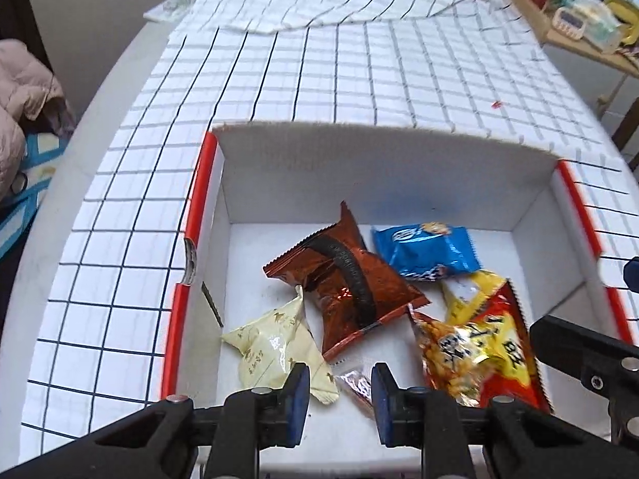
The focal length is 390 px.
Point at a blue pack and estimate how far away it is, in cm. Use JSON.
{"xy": [428, 252], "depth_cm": 28.9}
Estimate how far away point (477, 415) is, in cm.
9.4
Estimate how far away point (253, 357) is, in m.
0.244
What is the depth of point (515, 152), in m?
0.270
